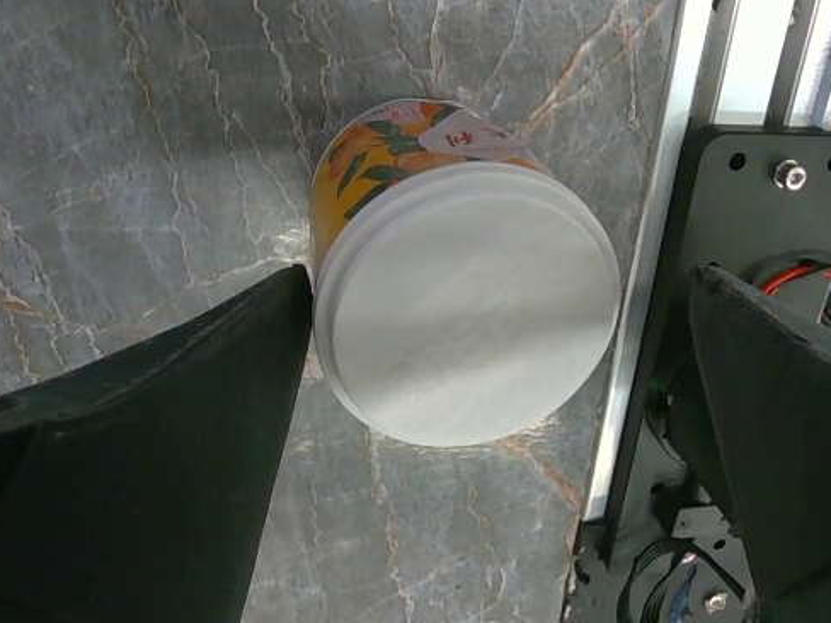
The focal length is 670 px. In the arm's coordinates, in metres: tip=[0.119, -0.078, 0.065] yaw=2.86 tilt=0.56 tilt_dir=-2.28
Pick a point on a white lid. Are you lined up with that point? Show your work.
White lid: at (467, 291)
Spot straight below the gripper: (499, 291)
Error right in the image ≈ -0.010 m
Error up in the image ≈ 0.008 m
Image right, in the arm's axes = (cos(yaw), sin(yaw)) = (cos(2.86), sin(2.86)) = (-0.961, 0.278)
Image up, in the arm's axes = (-sin(yaw), cos(yaw)) = (-0.278, -0.961)
Move = error right * image right + error up * image up = -0.010 * (-0.961, 0.278) + 0.008 * (-0.278, -0.961) = (0.007, -0.010) m
New position = tip + move = (0.119, -0.078) + (0.007, -0.010) = (0.126, -0.088) m
Length of the move = sqrt(0.007^2 + (-0.010)^2) = 0.012 m
Lined up (within 0.02 m)? 0.012 < 0.02, so yes
